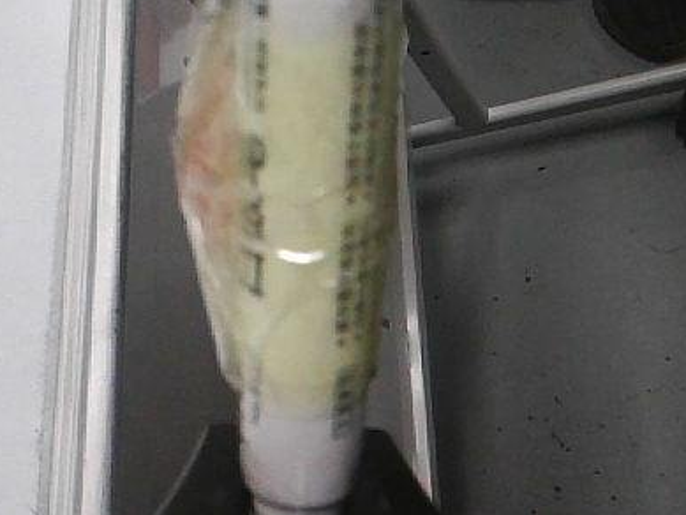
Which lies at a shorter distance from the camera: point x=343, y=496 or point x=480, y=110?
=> point x=343, y=496
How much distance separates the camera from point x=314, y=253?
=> approx. 3.6 in
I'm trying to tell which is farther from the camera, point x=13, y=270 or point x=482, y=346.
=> point x=482, y=346
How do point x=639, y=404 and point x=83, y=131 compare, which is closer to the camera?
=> point x=83, y=131
